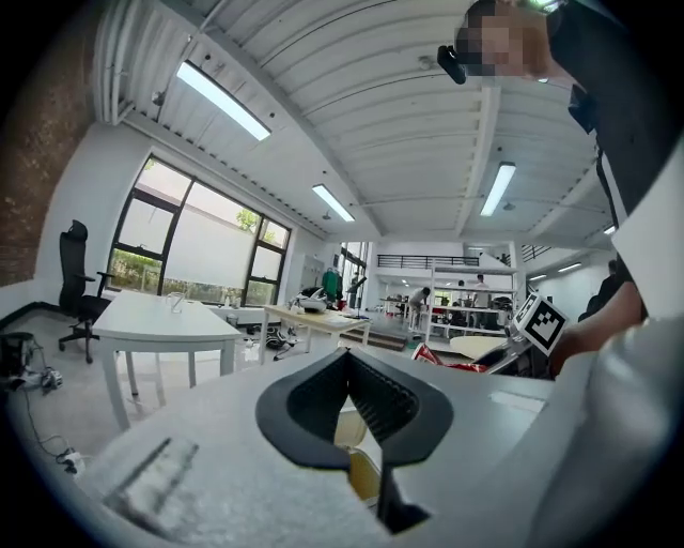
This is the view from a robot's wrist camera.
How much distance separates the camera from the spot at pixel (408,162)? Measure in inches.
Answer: 72.8 inches
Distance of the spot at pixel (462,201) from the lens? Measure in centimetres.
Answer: 232.5 centimetres
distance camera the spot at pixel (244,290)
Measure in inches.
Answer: 120.6 inches
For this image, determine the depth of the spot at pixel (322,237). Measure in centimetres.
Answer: 477.1 centimetres
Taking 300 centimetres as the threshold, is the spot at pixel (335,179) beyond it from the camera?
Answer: no
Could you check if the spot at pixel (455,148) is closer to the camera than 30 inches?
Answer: no
